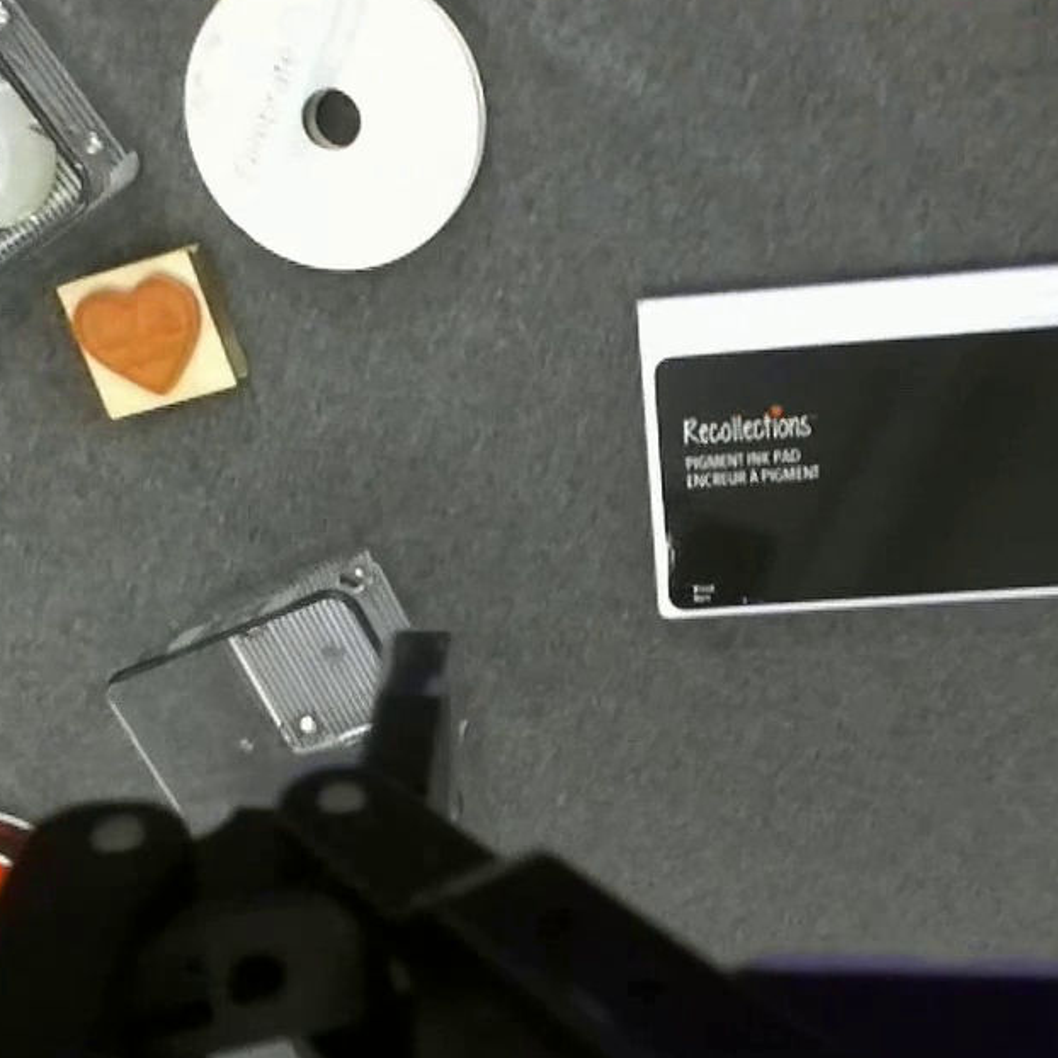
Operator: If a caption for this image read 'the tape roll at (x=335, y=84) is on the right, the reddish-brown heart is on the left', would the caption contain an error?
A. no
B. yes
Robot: A
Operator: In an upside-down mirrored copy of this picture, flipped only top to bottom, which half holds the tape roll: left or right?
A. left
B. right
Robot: A
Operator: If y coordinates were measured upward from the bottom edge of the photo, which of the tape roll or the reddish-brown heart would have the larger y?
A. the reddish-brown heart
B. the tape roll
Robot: B
